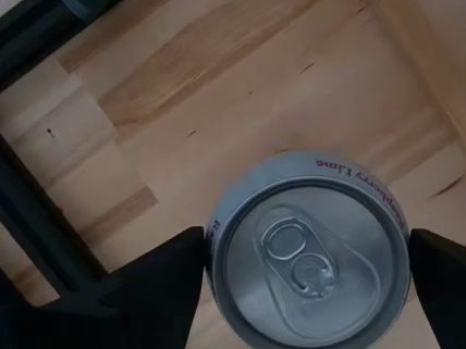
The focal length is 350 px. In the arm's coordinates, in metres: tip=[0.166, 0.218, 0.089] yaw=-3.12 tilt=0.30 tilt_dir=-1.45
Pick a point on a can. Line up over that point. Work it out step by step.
Can: pixel (307, 232)
Where the gripper would land: (314, 248)
Gap right in the image: about -0.003 m
Gap up in the image: about 0.008 m
Image right, in the arm's axes = (cos(yaw), sin(yaw)) = (cos(-3.12), sin(-3.12)) = (-1.000, -0.022)
Image up, in the arm's axes = (-sin(yaw), cos(yaw)) = (0.022, -1.000)
Move = gap right * image right + gap up * image up = -0.003 * (-1.000, -0.022) + 0.008 * (0.022, -1.000) = (0.003, -0.008) m
New position = tip + move = (0.166, 0.218) + (0.003, -0.008) = (0.169, 0.210) m
Length of the move = sqrt(0.003^2 + (-0.008)^2) = 0.009 m
Lined up before the move (within 0.02 m)? 0.009 < 0.02, so yes
